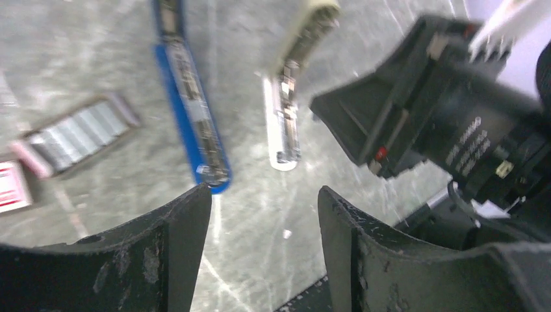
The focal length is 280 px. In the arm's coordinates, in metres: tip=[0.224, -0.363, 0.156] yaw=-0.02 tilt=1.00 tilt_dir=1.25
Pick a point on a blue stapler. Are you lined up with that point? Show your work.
Blue stapler: at (199, 136)
Going straight down, the gripper lands at: (206, 180)
Error right in the image ≈ -0.014 m
Error up in the image ≈ 0.042 m
Image right, in the arm's axes = (cos(yaw), sin(yaw)) = (cos(-0.02), sin(-0.02)) = (1.000, -0.020)
Image up, in the arm's axes = (-sin(yaw), cos(yaw)) = (0.020, 1.000)
Move = error right * image right + error up * image up = -0.014 * (1.000, -0.020) + 0.042 * (0.020, 1.000) = (-0.013, 0.042) m
New position = tip + move = (0.224, -0.363) + (-0.013, 0.042) = (0.211, -0.321) m
Length of the move = sqrt((-0.013)^2 + 0.042^2) = 0.044 m
Lined up (within 0.02 m)? 0.044 >= 0.02, so no
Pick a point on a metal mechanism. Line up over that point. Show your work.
Metal mechanism: at (316, 22)
Going straight down, the gripper lands at: (206, 180)
Error right in the image ≈ 0.060 m
Error up in the image ≈ 0.127 m
Image right, in the arm's axes = (cos(yaw), sin(yaw)) = (cos(-0.02), sin(-0.02)) = (1.000, -0.020)
Image up, in the arm's axes = (-sin(yaw), cos(yaw)) = (0.020, 1.000)
Move = error right * image right + error up * image up = 0.060 * (1.000, -0.020) + 0.127 * (0.020, 1.000) = (0.063, 0.126) m
New position = tip + move = (0.224, -0.363) + (0.063, 0.126) = (0.287, -0.237) m
Length of the move = sqrt(0.063^2 + 0.126^2) = 0.141 m
Lined up already (within 0.02 m)? 0.141 >= 0.02, so no
